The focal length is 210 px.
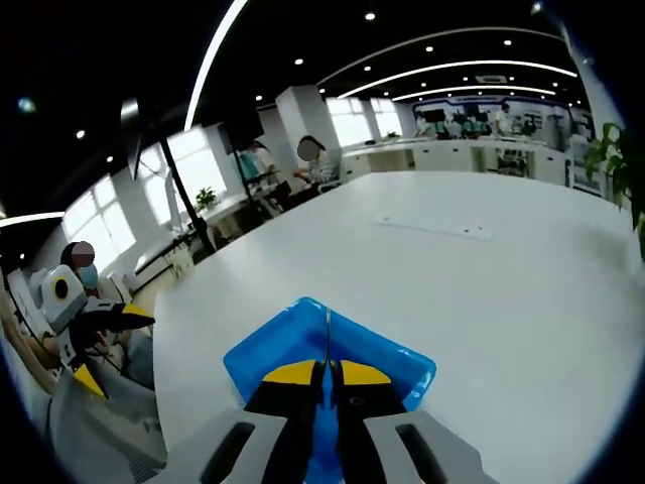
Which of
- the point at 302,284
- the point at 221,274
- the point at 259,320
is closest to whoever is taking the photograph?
the point at 259,320

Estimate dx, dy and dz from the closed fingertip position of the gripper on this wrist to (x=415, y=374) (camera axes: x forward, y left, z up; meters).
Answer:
(0.012, -0.067, -0.029)

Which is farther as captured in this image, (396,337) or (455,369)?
(396,337)

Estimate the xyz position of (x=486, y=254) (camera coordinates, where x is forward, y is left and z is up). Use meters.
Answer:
(0.275, -0.263, 0.006)

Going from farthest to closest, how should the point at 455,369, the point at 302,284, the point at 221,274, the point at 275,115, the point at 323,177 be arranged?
the point at 275,115 > the point at 323,177 > the point at 221,274 > the point at 302,284 > the point at 455,369

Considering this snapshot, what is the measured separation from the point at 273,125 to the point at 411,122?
469.9 centimetres

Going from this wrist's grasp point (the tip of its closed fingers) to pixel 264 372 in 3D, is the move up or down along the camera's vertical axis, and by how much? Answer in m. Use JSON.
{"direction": "down", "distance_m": 0.069}

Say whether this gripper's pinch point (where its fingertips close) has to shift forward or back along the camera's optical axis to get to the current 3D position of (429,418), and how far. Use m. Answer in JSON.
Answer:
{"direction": "back", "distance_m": 0.078}

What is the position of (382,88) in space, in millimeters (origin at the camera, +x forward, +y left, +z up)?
(4336, -1582, 4705)

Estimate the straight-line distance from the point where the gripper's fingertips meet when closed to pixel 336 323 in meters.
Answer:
0.081

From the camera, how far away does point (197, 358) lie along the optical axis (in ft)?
0.859

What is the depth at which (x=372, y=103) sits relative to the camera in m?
5.012

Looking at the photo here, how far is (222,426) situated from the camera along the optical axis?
0.148ft

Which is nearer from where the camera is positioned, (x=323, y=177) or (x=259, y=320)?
(x=259, y=320)

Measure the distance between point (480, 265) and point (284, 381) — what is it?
1.032 ft

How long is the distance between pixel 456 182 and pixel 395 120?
6798 mm

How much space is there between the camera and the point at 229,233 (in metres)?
2.698

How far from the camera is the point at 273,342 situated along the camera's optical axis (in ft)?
0.730

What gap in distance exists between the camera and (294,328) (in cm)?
23.8

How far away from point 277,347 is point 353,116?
605.4 centimetres

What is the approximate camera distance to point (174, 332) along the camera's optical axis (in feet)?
1.102

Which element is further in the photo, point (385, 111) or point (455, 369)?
point (385, 111)

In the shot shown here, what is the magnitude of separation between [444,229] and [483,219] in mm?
106

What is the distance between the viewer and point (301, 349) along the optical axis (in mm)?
235

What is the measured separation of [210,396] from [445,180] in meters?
0.881

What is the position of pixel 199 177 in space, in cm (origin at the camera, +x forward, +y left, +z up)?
(340.9, 246.1, 156.4)

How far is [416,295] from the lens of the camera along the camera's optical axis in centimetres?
26.0
